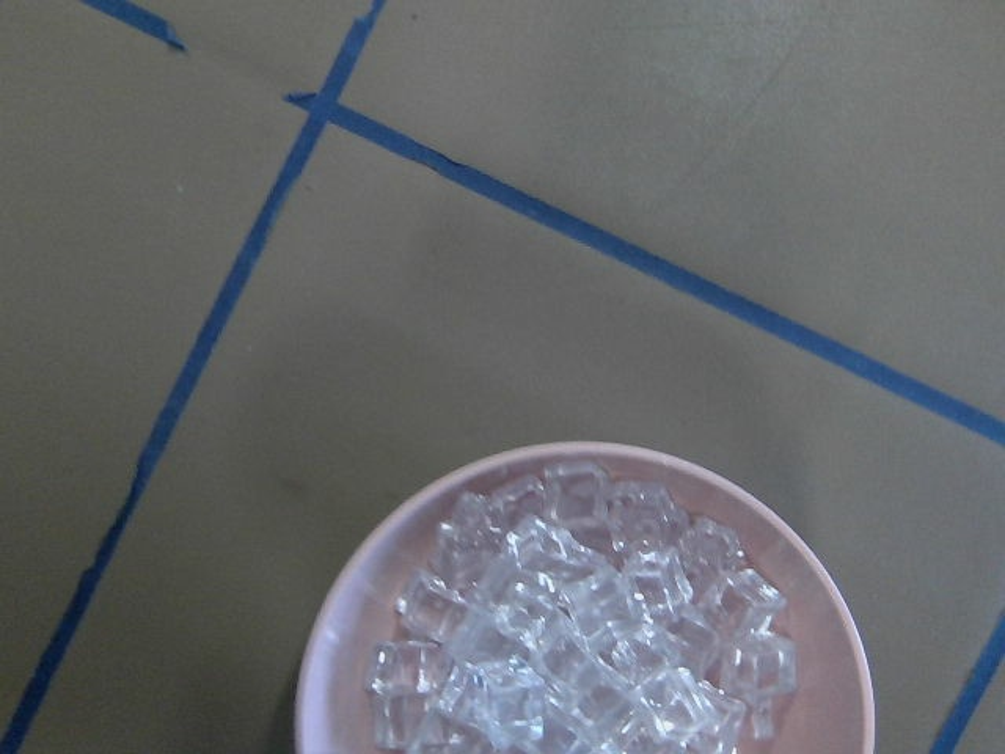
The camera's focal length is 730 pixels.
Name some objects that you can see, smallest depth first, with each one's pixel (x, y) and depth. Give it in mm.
pink bowl: [831, 710], 271 mm
clear plastic cube: [511, 712], 285 mm
clear plastic cube: [564, 655], 287 mm
clear plastic cube: [679, 706], 287 mm
clear plastic cube: [478, 638], 289 mm
clear plastic cube: [638, 654], 291 mm
clear plastic cube: [602, 602], 292 mm
clear plastic cube: [756, 666], 296 mm
clear plastic cube: [740, 602], 297 mm
clear plastic cube: [658, 581], 297 mm
clear plastic cube: [696, 641], 297 mm
clear plastic cube: [539, 545], 298 mm
clear plastic cube: [708, 549], 301 mm
clear plastic cube: [575, 490], 302 mm
clear plastic cube: [641, 516], 304 mm
clear plastic cube: [396, 718], 304 mm
clear plastic cube: [401, 666], 306 mm
clear plastic cube: [511, 503], 307 mm
clear plastic cube: [459, 558], 309 mm
clear plastic cube: [427, 608], 314 mm

